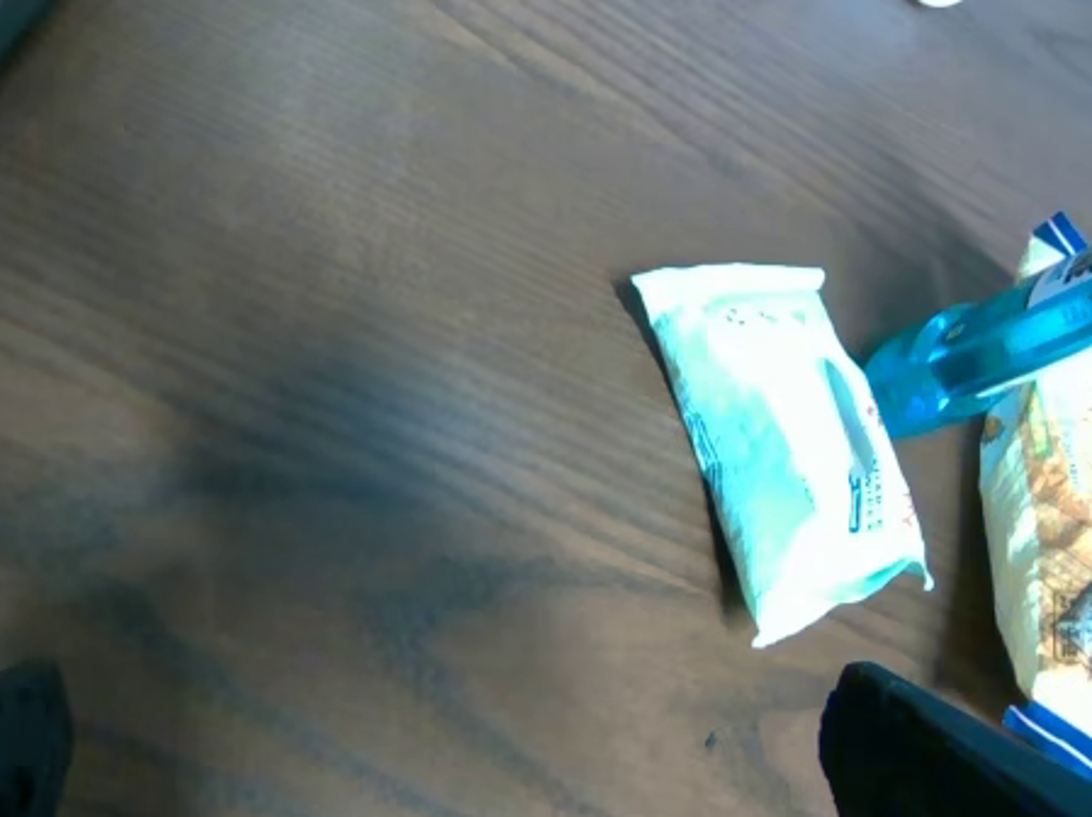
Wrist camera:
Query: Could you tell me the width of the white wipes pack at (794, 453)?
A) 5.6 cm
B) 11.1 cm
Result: A) 5.6 cm
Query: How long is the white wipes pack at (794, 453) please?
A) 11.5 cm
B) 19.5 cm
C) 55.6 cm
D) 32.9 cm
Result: A) 11.5 cm
